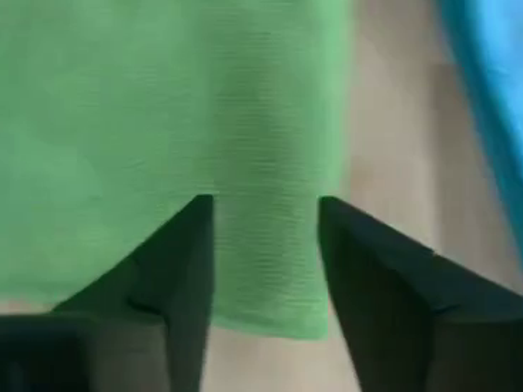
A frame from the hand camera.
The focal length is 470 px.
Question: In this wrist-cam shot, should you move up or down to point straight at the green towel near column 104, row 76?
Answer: up

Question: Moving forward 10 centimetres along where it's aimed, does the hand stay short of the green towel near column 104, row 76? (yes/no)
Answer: no

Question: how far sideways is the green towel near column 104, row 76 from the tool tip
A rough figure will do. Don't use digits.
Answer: five centimetres to the left

